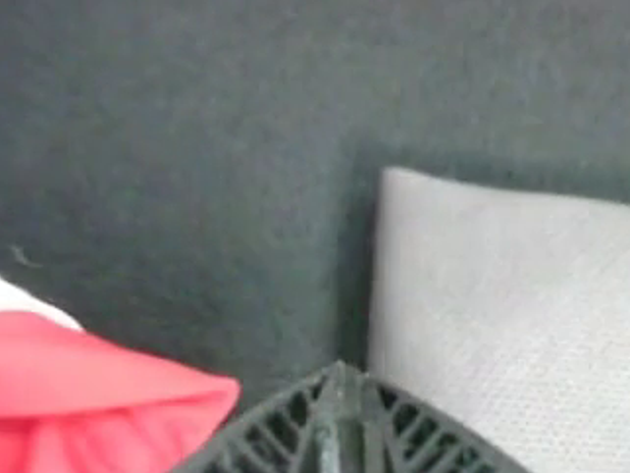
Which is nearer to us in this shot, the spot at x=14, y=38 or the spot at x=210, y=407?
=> The spot at x=210, y=407
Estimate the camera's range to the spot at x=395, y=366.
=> 5.9 inches
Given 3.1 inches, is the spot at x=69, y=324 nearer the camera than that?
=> No
